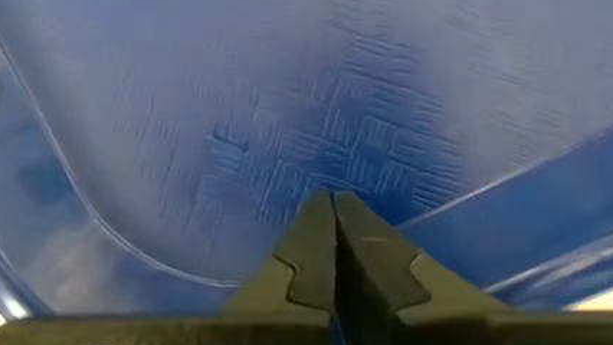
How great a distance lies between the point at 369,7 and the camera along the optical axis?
101 mm

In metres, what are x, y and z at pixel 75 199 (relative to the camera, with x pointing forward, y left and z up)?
(0.120, 0.060, -0.007)

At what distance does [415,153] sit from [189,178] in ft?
0.178

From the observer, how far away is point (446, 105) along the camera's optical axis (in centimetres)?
10.3

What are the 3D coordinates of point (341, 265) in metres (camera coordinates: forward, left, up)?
(0.084, -0.006, -0.016)

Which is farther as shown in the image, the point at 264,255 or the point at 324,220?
the point at 264,255

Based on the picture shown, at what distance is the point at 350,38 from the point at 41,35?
7.7 cm

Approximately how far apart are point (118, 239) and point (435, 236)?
79 millimetres

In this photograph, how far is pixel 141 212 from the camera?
117 millimetres

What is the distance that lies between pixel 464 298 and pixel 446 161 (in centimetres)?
4.9

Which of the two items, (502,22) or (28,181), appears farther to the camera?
(28,181)

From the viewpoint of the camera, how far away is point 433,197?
0.353 feet

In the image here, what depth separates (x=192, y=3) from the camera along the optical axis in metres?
0.104

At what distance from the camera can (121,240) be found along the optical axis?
0.393 ft

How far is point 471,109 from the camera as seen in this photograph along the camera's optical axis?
0.103 m

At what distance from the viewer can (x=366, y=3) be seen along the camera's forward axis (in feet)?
0.330

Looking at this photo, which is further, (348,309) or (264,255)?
(264,255)

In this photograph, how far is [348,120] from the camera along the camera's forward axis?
0.106 metres

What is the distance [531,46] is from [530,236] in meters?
0.042

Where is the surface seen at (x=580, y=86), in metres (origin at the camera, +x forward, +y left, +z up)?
(0.100, -0.059, 0.019)
